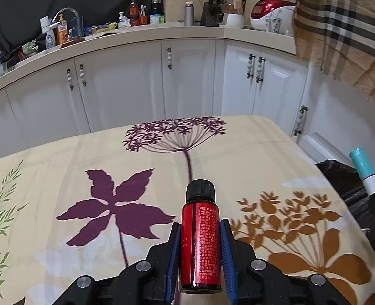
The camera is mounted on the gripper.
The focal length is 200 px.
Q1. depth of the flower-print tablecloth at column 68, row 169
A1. The camera is 256 millimetres from the flower-print tablecloth at column 68, row 169.

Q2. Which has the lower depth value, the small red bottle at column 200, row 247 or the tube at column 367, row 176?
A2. The small red bottle, I think.

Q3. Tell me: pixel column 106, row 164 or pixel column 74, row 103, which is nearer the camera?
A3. Pixel column 106, row 164.

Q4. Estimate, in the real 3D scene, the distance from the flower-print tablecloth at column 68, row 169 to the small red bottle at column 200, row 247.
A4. About 247 millimetres, straight-line.

